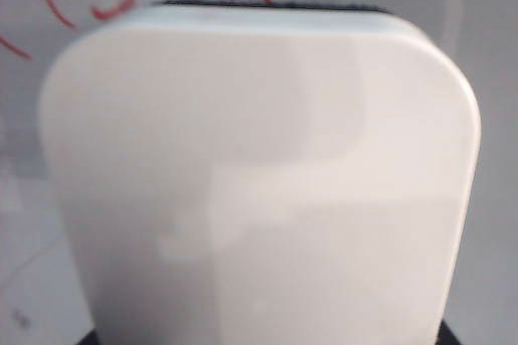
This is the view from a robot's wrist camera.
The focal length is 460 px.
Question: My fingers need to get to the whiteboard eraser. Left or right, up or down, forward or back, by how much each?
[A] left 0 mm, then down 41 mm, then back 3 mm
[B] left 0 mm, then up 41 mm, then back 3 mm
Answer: B

